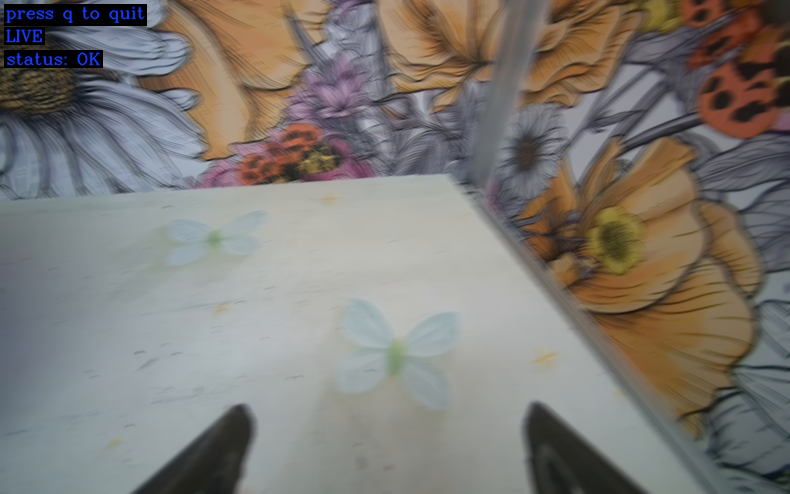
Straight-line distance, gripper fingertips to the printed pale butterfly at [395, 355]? 5.4 inches.
